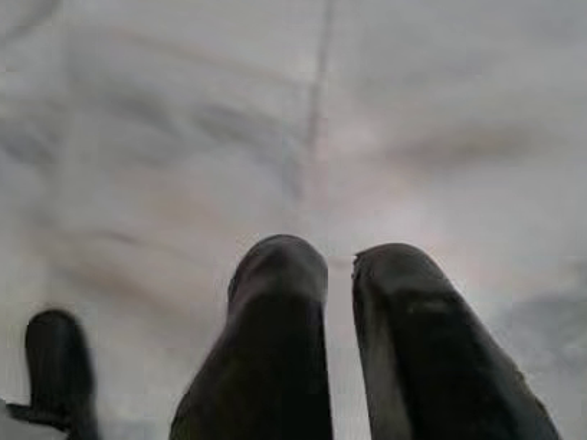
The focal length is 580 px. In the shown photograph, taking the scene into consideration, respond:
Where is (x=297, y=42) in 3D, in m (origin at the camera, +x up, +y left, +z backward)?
(0.200, -0.004, -0.655)

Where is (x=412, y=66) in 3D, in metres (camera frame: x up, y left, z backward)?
(0.169, -0.131, -0.646)

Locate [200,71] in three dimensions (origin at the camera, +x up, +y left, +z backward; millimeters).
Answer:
(169, 106, -659)

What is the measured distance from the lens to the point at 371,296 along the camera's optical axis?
0.271ft

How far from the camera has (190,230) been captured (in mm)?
650

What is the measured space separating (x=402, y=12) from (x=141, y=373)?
1.638ft

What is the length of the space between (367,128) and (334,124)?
0.121ft

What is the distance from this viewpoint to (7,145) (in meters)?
0.67

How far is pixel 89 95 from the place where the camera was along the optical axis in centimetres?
66.4

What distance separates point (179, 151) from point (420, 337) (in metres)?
0.61

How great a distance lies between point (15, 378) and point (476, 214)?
555 mm

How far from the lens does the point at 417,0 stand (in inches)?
25.57

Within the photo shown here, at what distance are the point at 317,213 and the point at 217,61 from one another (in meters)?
0.21

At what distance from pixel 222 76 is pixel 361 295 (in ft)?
1.97

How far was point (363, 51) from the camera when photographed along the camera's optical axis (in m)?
0.65

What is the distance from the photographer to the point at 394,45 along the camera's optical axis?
648mm

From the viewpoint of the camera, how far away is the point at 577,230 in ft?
2.07

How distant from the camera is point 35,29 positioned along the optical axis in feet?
2.21
